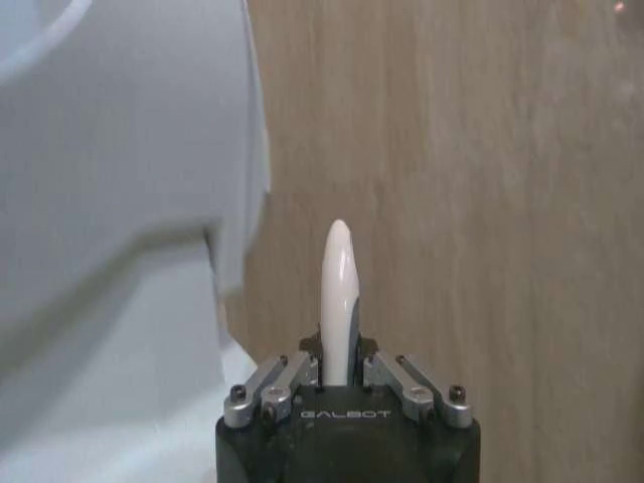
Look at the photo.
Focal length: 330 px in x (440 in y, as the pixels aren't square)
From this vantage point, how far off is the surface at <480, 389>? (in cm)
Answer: 42.1 cm.
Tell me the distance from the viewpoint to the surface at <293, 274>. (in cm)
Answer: 57.0 cm.
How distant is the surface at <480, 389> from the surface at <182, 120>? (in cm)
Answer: 41.6 cm.
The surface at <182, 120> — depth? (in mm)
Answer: 173 mm.
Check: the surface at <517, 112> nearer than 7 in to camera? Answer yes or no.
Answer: No.
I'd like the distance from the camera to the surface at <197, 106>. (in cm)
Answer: 18.0 cm.
